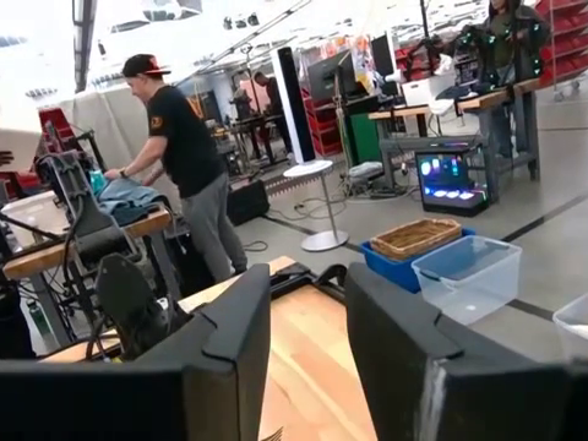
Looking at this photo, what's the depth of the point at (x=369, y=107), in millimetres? 4519 mm.
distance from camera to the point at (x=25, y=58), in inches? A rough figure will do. 146 in.
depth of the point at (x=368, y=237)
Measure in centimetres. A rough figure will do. 341 cm.
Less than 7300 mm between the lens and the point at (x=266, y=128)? Yes.
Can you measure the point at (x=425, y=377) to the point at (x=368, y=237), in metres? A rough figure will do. 3.40 m.
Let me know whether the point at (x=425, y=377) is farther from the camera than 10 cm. No.
